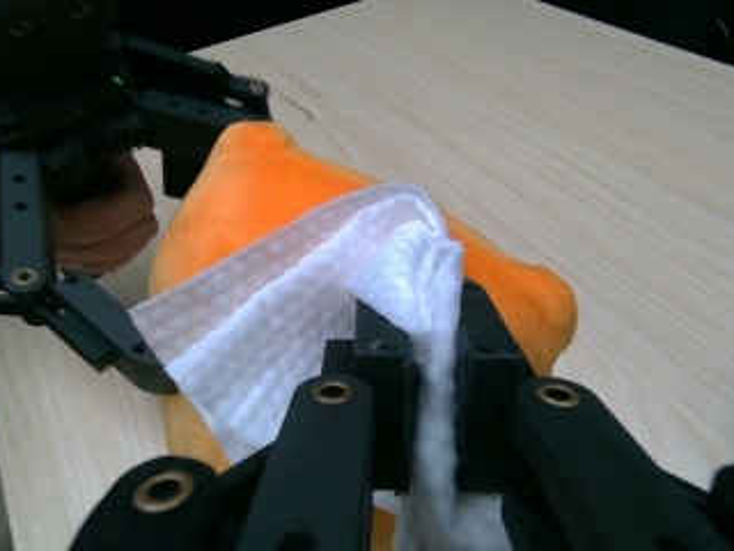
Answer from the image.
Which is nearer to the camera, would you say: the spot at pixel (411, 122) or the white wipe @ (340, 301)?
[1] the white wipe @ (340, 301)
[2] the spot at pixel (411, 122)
1
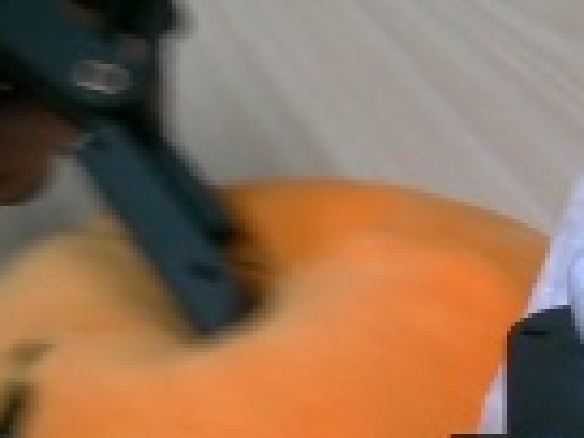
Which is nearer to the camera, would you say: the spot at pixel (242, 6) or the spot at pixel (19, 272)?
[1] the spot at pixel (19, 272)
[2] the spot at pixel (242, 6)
1
